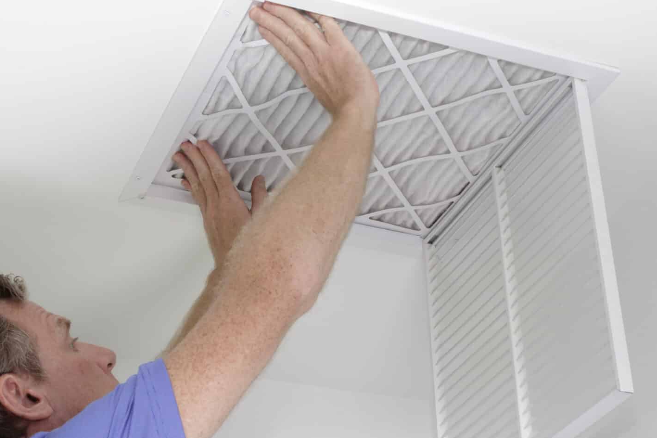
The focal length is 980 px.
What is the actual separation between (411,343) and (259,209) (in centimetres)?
103

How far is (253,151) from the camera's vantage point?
6.20 ft

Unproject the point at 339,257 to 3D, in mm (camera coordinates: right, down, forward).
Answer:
(24, 84, 2159)

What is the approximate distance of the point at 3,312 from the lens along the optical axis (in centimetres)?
153

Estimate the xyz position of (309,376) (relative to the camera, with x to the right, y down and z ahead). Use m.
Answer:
(-0.05, 0.41, 2.57)

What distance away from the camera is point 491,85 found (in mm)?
1779

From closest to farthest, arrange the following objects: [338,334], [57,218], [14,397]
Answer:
[14,397] < [57,218] < [338,334]

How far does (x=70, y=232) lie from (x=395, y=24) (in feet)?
2.81

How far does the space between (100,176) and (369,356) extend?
91 centimetres

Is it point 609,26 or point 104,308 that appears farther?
point 104,308

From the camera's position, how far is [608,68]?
1.73 meters

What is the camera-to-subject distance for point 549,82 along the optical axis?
1770mm

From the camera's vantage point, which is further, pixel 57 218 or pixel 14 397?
pixel 57 218

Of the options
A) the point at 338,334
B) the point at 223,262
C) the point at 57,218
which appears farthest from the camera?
the point at 338,334

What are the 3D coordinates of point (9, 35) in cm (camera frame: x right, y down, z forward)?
(-53, -30, 161)

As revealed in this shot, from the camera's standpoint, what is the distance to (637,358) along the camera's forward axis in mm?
2043

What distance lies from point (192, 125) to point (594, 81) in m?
0.73

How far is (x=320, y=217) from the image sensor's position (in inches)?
53.8

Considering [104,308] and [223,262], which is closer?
[223,262]

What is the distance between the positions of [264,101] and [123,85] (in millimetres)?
250

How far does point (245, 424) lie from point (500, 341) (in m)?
0.85

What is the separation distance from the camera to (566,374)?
1.65 m

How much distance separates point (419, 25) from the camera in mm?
1618
